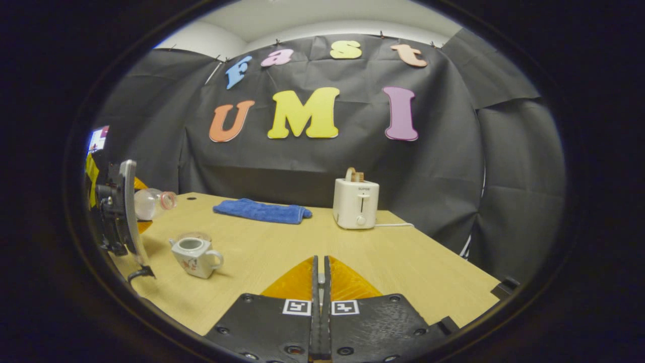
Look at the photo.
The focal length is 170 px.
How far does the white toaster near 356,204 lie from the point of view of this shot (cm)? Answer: about 49.0 cm
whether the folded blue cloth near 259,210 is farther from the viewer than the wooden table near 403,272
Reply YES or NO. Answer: YES
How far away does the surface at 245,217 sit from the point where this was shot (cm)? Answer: about 51.4 cm
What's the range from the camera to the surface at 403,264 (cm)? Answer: about 27.1 cm
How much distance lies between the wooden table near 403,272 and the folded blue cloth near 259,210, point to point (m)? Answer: about 0.503 m
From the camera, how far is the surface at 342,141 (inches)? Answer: about 27.2 in
